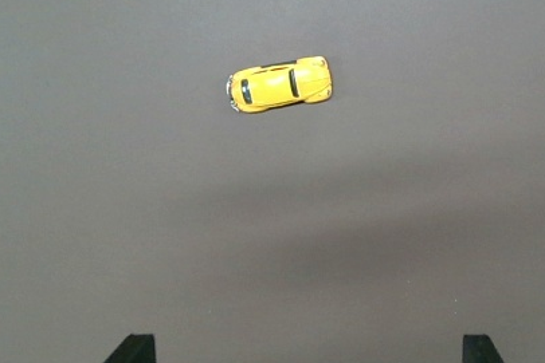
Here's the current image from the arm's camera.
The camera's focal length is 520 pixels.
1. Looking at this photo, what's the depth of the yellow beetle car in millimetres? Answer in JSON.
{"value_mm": 538}
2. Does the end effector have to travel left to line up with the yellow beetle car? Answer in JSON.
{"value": true}
